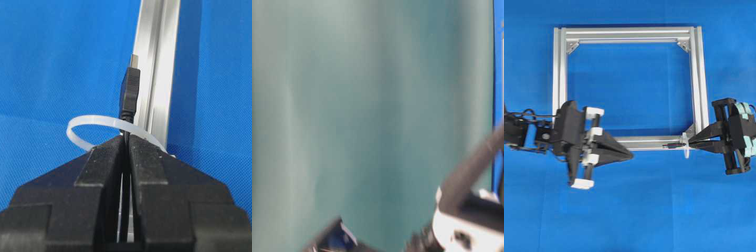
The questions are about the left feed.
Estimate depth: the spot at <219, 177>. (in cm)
Roughly 22.8 cm from the viewpoint.
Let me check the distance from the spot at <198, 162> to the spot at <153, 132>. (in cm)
About 4.3 cm apart.
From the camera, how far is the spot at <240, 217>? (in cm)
It's about 7.1 cm away.
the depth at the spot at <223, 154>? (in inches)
About 9.3 in from the camera.
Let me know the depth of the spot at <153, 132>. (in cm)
The spot at <153, 132> sits about 21.2 cm away.
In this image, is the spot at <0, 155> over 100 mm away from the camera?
yes
